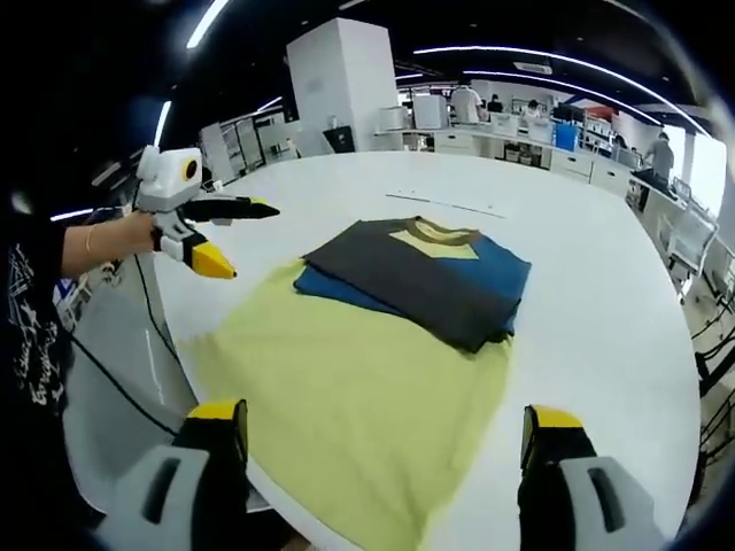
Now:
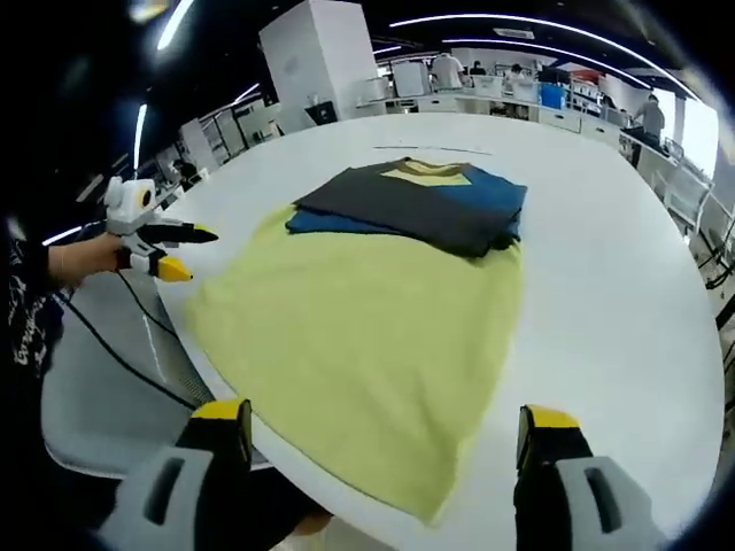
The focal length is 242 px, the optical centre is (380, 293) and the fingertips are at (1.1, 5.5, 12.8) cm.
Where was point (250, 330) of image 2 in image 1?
[255, 390]
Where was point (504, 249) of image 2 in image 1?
[498, 342]
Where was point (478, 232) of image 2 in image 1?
[478, 324]
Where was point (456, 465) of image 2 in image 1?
[425, 530]
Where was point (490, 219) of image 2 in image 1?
[492, 310]
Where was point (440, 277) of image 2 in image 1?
[434, 370]
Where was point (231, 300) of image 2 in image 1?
[235, 355]
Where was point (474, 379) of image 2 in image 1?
[449, 467]
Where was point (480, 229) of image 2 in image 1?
[480, 320]
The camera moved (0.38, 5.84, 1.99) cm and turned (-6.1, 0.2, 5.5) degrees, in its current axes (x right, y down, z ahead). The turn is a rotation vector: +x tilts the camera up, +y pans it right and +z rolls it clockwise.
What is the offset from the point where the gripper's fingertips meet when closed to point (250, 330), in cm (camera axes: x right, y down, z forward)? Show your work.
Same point in image 1: (255, 390)
Lens distortion: too large to triangulate
Depth: about 21.2 cm
Right of the camera: about -12.7 cm
Down from the camera: about 3.6 cm
Offset = (right, down, depth) - fingertips = (-12.7, 3.6, 21.2) - (1.1, 5.5, 12.8) = (-13.8, -1.9, 8.4) cm
Between the fingers? no
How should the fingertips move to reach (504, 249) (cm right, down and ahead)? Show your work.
Same point in image 1: (498, 342)
Lens distortion: too large to triangulate
Depth: about 21.2 cm
Right of the camera: about 12.1 cm
Down from the camera: about -4.3 cm
Offset = (right, down, depth) - fingertips = (12.1, -4.3, 21.2) - (1.1, 5.5, 12.8) = (11.0, -9.8, 8.4) cm
Between the fingers? no
